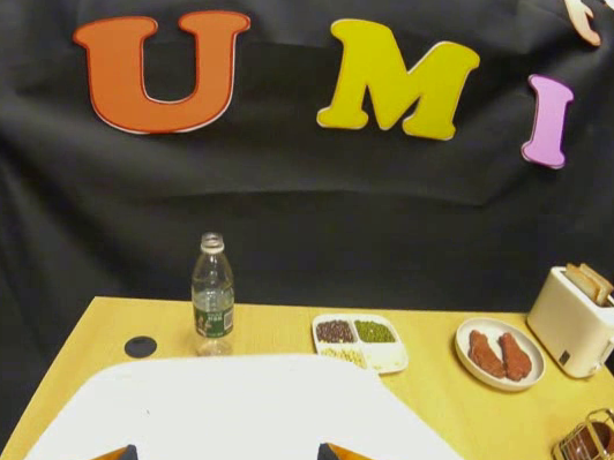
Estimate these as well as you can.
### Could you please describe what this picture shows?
A table in front of a black cloth backdrop with colourful letters holds a bottle, a divided dish of small grains or beans, a plate with two brown pieces of food and a white toaster, with a large white shape in the foreground.

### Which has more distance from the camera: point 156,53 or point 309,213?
Point 309,213 is deeper.

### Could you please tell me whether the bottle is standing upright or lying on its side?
Standing upright

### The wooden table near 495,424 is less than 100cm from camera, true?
Yes.

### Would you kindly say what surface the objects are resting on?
A light wooden table

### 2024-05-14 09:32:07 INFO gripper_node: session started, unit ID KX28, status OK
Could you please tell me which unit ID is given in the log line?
KX28

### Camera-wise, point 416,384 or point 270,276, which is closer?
The closer one is point 416,384.

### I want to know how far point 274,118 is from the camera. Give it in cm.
Depth: 72.5cm.

